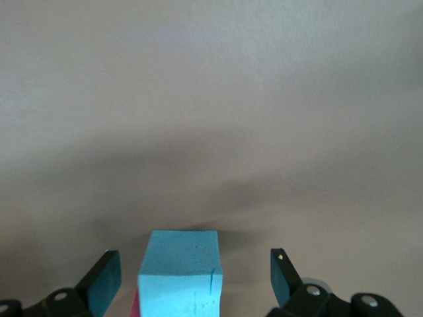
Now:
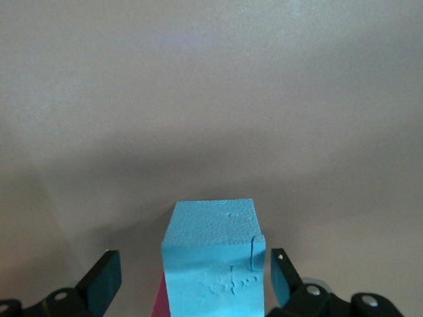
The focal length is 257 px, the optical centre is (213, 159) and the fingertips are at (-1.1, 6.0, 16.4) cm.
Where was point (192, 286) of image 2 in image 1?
[161, 308]
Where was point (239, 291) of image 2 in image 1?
[200, 311]
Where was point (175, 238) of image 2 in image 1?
[150, 267]
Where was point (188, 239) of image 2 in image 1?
[161, 268]
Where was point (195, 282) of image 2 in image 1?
[165, 305]
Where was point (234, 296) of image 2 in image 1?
[196, 316]
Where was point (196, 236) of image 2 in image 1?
[168, 265]
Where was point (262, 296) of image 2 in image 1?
[218, 315]
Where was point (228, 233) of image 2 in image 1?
[194, 264]
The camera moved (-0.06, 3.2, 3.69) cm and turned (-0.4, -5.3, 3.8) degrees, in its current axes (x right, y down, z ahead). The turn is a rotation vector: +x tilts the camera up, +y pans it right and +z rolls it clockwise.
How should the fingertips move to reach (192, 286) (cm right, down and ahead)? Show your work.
In image 1: (161, 308)
Lens distortion: small
With the camera's turn undone = (161, 308) rotated by (0.4, 5.3, -3.8) degrees = (195, 306)
Shift in y = 306 - 286 = 20 px
Pixels from centre = 306 - 159 = 147 px
Depth = (focal length × move down - pixels from centre × move ahead) / shift = (257 × 3.2 - 147 × 3.69) / 20 = (822.4 - 542.43) / 20 = 279.97 / 20 = 14.0 cm
Right of the camera = (x - centre x) × depth / focal length = (192 - 213) × 14.0 / 257 = -1.1 cm
Down from the camera = (y - centre y) × depth / focal length = (286 - 159) × 14.0 / 257 = 6.9 cm
Offset = (right, down, depth) - fingertips = (-1.1, 6.9, 14.0) - (-1.1, 6.0, 16.4) = (0.0, 0.9, -2.4) cm
If I closed now, would that point be between the fingertips? yes
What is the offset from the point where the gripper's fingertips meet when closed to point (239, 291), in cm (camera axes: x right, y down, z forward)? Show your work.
In image 1: (200, 311)
Lens distortion: small
With the camera's turn undone = (200, 311) rotated by (0.4, 5.3, -3.8) degrees = (234, 309)
Shift in y = 309 - 291 = 18 px
Pixels from centre = 309 - 159 = 150 px
Depth = (focal length × move down - pixels from centre × move ahead) / shift = (257 × 3.2 - 150 × 3.69) / 18 = (822.4 - 553.5) / 18 = 268.9 / 18 = 14.9 cm
Right of the camera = (x - centre x) × depth / focal length = (239 - 213) × 14.9 / 257 = 1.5 cm
Down from the camera = (y - centre y) × depth / focal length = (291 - 159) × 14.9 / 257 = 7.7 cm
Offset = (right, down, depth) - fingertips = (1.5, 7.7, 14.9) - (-1.1, 6.0, 16.4) = (2.6, 1.7, -1.5) cm
If I closed now, would that point be between the fingertips? maybe
